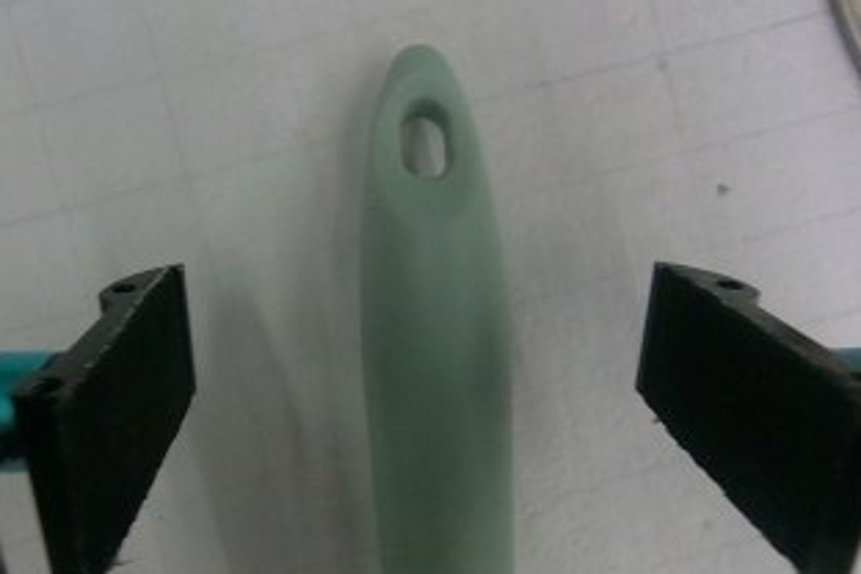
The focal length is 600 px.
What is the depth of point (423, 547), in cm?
9.2
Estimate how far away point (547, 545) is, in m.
0.116
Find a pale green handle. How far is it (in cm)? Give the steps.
Pixel: (431, 260)
Endpoints: (364, 328), (507, 324)
Apparent span = sqrt((507 - 364)**2 + (328 - 324)**2) = 143 px
True span ~ 2.6 cm
Depth = focal length * true span / apparent span = 600 * 2.6 / 143 = 10.9 cm
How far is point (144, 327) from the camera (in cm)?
7.6
